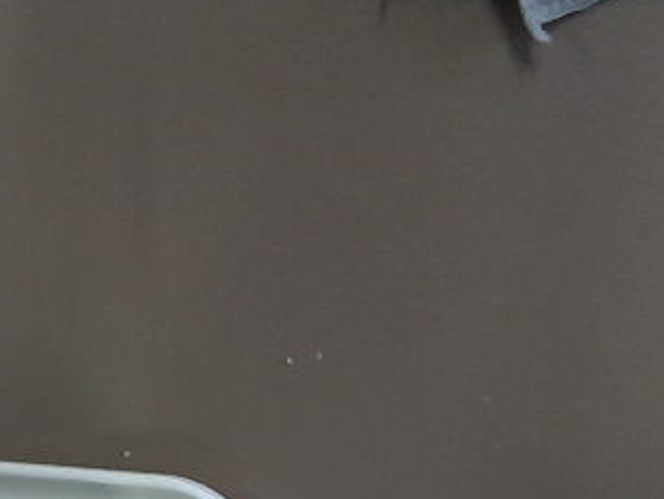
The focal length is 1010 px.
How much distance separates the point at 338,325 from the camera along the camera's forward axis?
274mm

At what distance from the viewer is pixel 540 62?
262 millimetres

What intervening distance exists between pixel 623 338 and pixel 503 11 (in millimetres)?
89

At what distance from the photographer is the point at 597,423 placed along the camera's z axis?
261 millimetres

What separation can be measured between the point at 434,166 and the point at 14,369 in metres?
0.14

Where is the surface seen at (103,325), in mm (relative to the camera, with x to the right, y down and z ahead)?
(-66, 22, 289)

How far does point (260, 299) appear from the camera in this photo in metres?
0.28

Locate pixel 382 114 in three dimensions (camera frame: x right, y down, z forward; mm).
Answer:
(13, -36, 271)

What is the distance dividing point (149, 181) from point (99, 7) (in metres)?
0.05

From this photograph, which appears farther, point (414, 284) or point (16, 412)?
point (16, 412)

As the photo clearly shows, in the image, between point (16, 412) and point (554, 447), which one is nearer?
point (554, 447)

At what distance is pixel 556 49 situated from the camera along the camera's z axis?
0.26m

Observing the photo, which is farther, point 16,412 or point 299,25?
point 16,412

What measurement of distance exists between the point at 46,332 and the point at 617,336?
0.16 meters

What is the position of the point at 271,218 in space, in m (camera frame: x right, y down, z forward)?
(-0.017, -0.008, 0.278)

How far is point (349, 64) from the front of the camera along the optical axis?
27.2cm

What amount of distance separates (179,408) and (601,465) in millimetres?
116

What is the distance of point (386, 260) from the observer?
0.27 metres

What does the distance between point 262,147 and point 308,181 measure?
0.02 metres

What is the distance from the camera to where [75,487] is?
0.952 ft

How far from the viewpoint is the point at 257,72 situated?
10.93 inches
